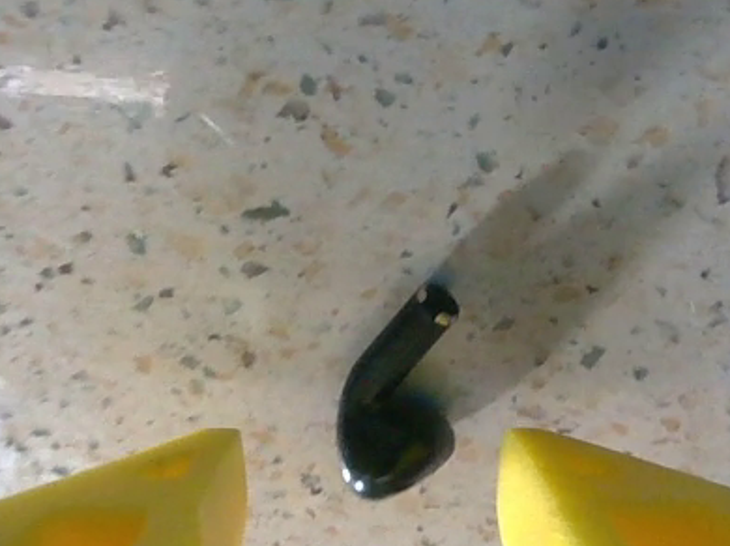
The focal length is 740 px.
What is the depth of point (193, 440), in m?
0.086
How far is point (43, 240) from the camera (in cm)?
9.5
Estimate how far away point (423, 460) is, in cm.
9.9
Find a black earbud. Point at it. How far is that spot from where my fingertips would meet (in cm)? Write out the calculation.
Where the fingertips would meet: pixel (371, 464), depth ~ 9.3 cm
Black earbud: pixel (392, 416), depth ~ 10.1 cm
Ahead = object depth - fingertip depth = 10.1 - 9.3 = 0.8 cm
Right of the fingertips ~ 0.3 cm
Down from the fingertips ~ -0.4 cm
Distance = sqrt(ahead**2 + right**2 + down**2) = sqrt(0.8**2 + 0.3**2 + (-0.4)**2) = 0.9 cm
